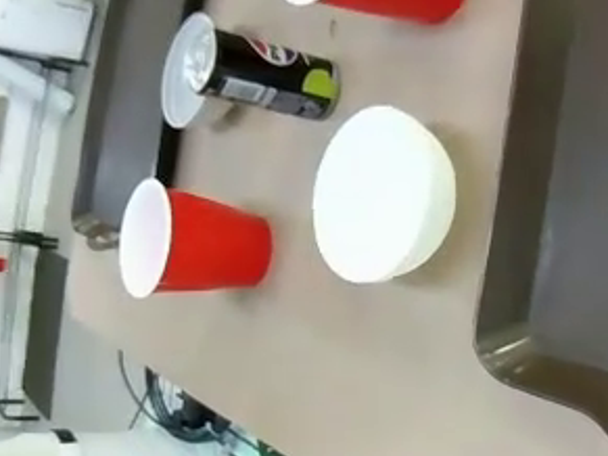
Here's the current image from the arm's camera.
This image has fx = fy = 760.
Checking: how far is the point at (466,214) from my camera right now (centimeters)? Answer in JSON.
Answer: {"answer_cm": 46.8}
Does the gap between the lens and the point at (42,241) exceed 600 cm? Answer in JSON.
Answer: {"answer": false}
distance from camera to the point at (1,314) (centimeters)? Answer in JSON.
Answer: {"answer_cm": 416.5}
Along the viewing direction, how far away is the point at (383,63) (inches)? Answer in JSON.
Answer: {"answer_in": 21.8}
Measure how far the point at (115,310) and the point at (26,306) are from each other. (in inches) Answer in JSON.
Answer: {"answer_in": 140.4}
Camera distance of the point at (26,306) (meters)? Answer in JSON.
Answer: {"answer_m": 4.212}
